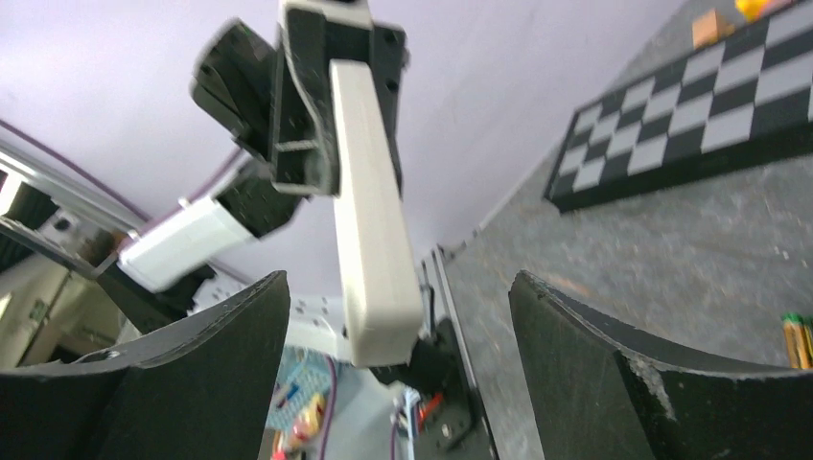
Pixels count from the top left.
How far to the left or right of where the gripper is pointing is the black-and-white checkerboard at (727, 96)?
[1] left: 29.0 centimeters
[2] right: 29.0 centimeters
2
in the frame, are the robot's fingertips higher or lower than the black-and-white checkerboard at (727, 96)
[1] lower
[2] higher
1
